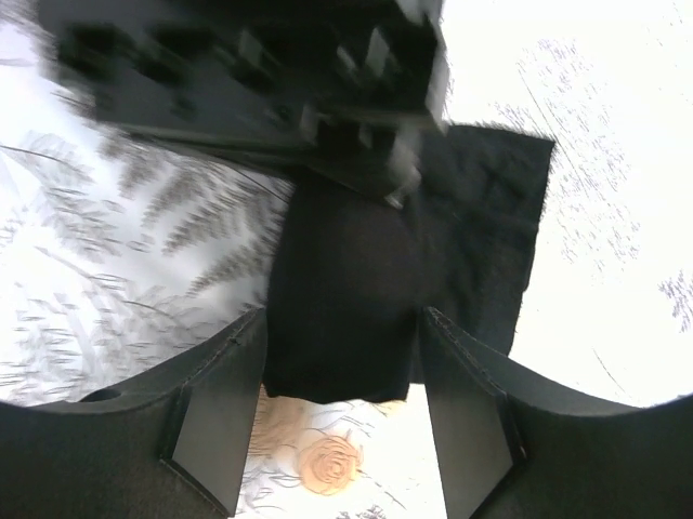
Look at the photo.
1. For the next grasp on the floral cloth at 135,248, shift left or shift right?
left
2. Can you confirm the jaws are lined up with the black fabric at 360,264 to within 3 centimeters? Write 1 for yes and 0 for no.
1
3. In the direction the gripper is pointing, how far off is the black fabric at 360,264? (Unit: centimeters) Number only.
1.2
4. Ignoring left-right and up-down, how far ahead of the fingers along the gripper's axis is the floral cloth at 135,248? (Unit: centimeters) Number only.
2.4
